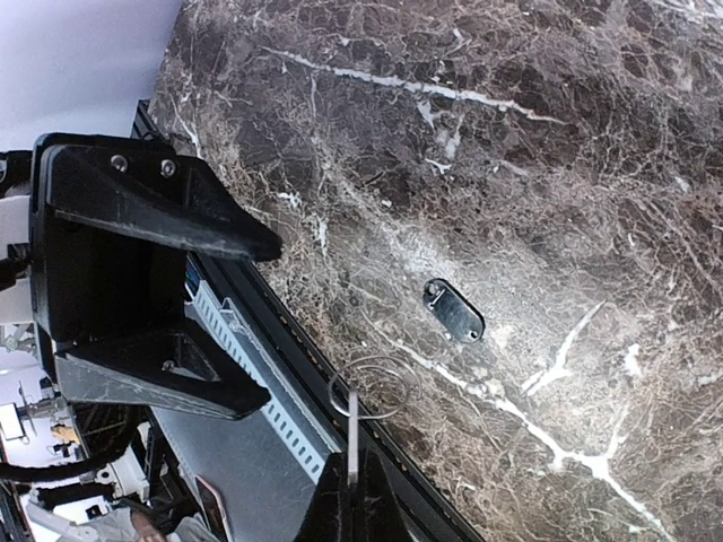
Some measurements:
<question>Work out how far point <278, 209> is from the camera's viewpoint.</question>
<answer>approximately 0.330 metres</answer>
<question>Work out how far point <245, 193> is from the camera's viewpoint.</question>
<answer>approximately 0.360 metres</answer>
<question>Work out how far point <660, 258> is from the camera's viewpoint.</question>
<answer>approximately 0.150 metres</answer>
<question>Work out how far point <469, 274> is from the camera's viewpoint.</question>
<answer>approximately 0.223 metres</answer>
